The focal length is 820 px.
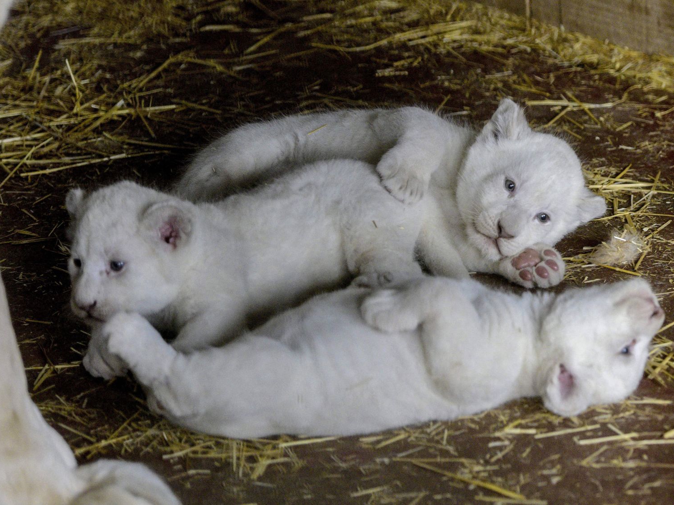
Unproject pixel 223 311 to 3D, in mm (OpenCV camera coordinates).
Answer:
(-575, 302, 4156)

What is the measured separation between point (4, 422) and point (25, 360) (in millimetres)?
1526

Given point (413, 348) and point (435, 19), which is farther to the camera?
point (435, 19)

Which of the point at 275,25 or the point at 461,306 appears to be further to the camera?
the point at 275,25

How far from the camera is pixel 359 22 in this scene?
870cm

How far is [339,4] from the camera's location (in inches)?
359

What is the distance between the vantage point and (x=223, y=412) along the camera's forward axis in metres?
3.48

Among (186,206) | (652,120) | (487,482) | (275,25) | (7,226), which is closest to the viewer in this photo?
(487,482)

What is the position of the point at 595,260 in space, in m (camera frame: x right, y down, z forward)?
(1.64, 0.05, 5.18)

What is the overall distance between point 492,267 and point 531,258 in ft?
1.00

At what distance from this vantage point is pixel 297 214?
15.3 feet

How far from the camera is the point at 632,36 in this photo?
312 inches

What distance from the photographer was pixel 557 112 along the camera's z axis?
697 centimetres

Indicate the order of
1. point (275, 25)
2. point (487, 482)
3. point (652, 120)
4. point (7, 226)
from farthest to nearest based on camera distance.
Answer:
point (275, 25)
point (652, 120)
point (7, 226)
point (487, 482)

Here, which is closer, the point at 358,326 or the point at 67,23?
the point at 358,326

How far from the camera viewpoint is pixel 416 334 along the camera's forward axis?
12.0ft

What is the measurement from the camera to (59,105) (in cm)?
714

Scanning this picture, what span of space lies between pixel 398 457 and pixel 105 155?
3.92 m

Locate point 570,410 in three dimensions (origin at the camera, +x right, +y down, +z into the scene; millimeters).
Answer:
(1063, 717, 3717)

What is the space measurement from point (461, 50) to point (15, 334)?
5271 mm

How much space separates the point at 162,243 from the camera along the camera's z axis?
4074 mm

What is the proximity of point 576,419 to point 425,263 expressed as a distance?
1635mm

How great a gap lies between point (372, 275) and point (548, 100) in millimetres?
3528
